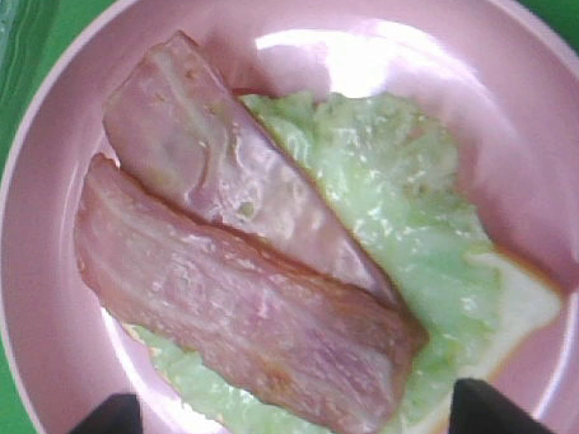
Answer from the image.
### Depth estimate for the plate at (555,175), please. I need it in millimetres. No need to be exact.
180 mm

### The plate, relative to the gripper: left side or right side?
Right

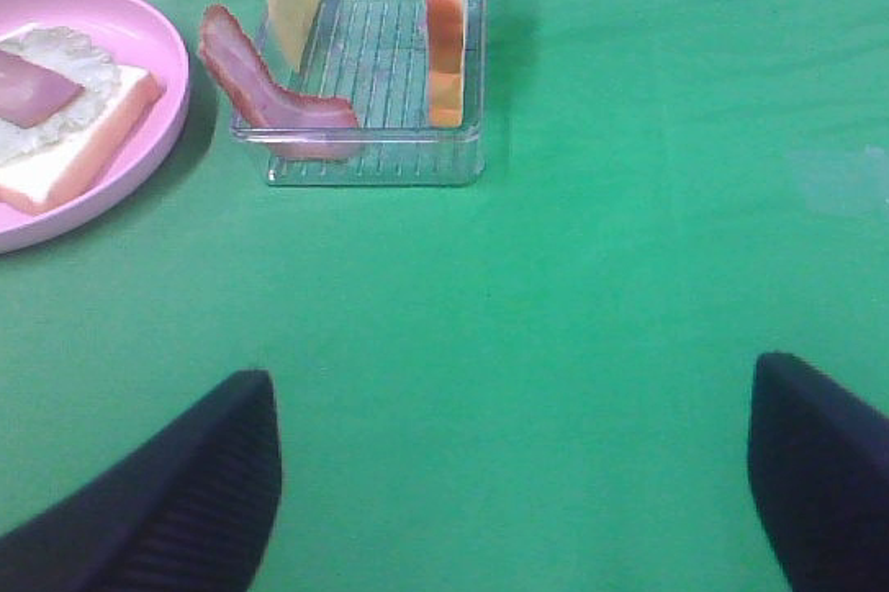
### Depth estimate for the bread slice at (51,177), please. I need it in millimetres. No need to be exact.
439 mm

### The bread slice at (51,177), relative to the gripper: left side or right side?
Left

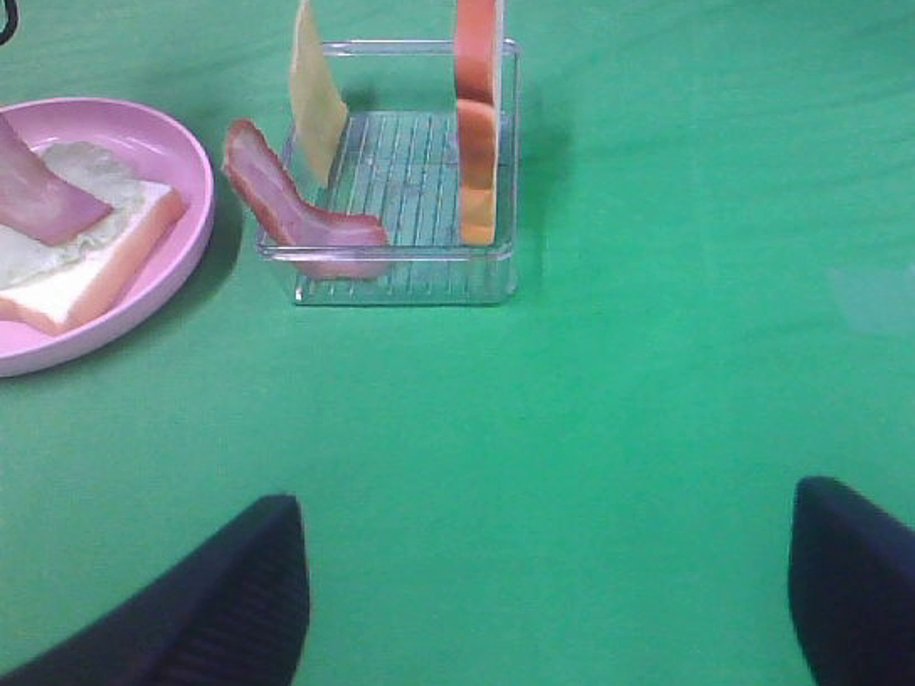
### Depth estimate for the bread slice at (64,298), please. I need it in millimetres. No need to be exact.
437 mm

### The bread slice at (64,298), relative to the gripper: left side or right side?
Left

